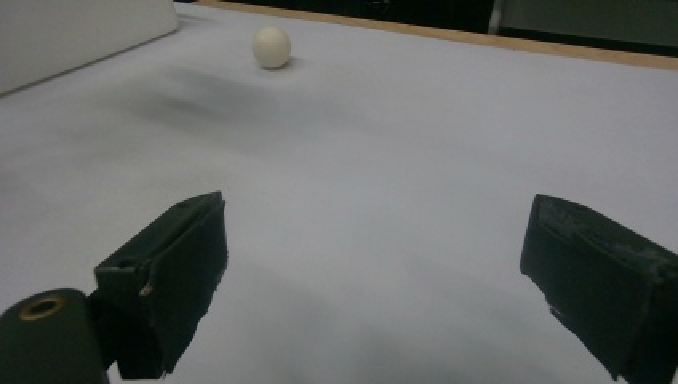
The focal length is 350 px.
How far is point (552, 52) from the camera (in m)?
0.37
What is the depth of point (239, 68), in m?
0.37
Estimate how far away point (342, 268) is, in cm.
17.6
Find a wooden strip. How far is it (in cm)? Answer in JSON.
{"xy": [571, 52], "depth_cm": 36.8}
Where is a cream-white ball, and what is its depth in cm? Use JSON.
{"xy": [272, 44], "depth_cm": 34.0}
